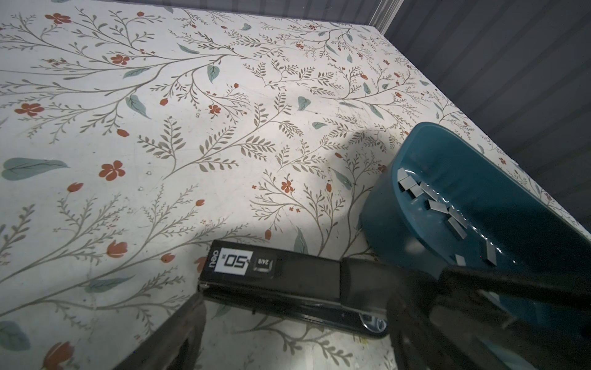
Guess how far the teal plastic tray @ (399, 208) is from the lens.

150 mm

Depth estimate for the staples @ (457, 227), please.

247 mm

What's the camera's distance to the stapler @ (271, 278)?

120 mm

As seen in the photo, which lies farther from the camera: the spot at (478, 52) or the spot at (250, 240)?

The spot at (478, 52)

Pick the farther one: the spot at (244, 128) or the spot at (258, 303).

The spot at (244, 128)

